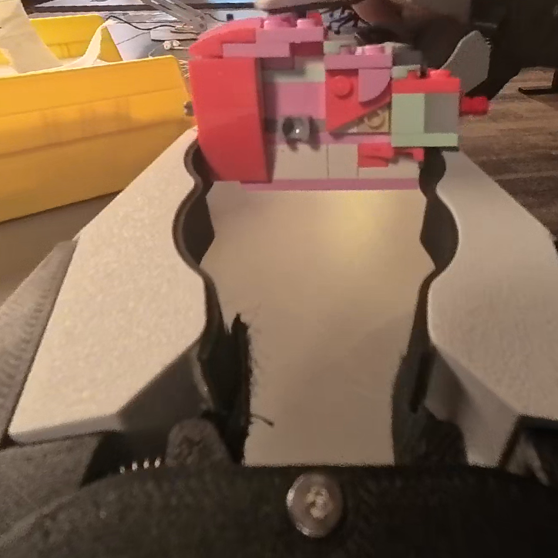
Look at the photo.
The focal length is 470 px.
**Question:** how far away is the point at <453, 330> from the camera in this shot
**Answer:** From the lens, the point at <453, 330> is about 3.0 inches away.

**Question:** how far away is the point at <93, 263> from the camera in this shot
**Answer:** From the lens, the point at <93, 263> is about 3.6 inches away.

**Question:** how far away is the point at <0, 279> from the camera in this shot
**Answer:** From the lens, the point at <0, 279> is about 11.7 inches away.

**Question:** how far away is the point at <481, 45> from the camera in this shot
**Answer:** From the lens, the point at <481, 45> is about 6.5 inches away.

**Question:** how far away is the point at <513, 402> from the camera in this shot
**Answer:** From the lens, the point at <513, 402> is about 2.6 inches away.

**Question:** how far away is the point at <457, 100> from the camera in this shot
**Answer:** From the lens, the point at <457, 100> is about 3.9 inches away.

